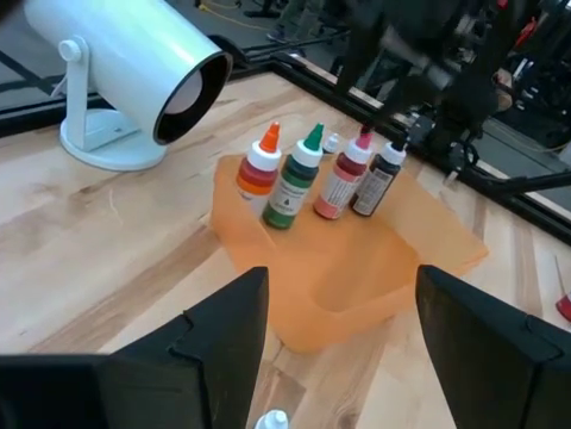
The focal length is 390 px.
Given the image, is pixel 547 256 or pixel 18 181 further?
pixel 547 256

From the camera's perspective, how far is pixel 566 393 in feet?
0.160

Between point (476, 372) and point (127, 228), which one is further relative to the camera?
point (127, 228)

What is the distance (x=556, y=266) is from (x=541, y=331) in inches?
26.16

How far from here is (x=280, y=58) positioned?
0.805 meters

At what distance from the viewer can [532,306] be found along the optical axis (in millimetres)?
479

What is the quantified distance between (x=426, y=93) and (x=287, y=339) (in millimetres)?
238

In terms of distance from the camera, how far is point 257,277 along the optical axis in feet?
0.320

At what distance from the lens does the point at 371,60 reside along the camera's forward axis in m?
0.348

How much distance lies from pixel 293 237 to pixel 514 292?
1.038ft

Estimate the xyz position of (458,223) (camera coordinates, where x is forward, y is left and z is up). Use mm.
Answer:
(429, -199, -10)

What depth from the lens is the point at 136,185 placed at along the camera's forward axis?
393 mm

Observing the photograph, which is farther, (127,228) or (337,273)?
(337,273)

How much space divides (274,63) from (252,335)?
78.0 centimetres

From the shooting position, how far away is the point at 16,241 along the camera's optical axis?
0.301 metres

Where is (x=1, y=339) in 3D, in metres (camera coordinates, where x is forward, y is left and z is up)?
(0.246, 0.175, -0.077)

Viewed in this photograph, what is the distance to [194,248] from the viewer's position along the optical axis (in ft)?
1.171
